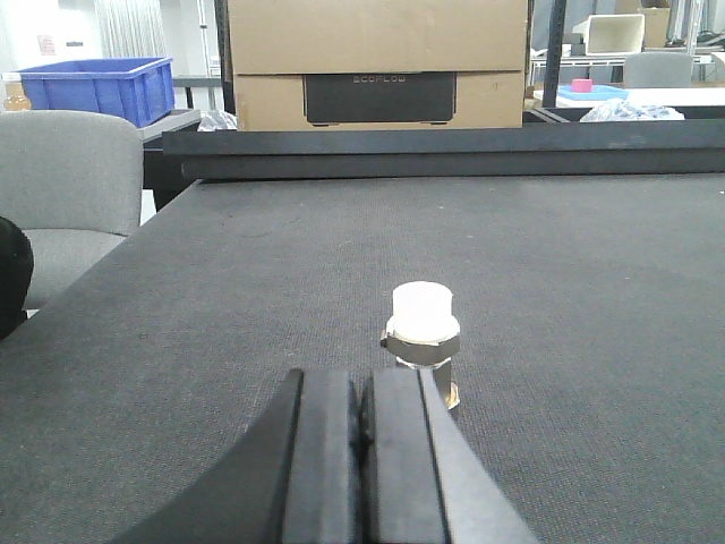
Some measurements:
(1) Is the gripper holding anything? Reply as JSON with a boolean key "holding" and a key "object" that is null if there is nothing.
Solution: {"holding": false, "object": null}
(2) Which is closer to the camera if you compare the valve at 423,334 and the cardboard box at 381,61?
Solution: the valve
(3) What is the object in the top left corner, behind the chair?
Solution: A blue plastic crate
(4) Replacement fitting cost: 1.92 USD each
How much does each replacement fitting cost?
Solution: 1.92 USD
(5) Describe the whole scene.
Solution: A gripper reaches over a dark, textured tabletop where a small metal fitting with a white top stands upright. Behind the table are a large cardboard box, a blue plastic crate and some grey chairs. More boxes and containers sit in the background on the right.
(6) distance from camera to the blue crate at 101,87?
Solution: 140.7 centimeters
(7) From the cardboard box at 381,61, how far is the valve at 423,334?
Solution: 64.6 centimeters
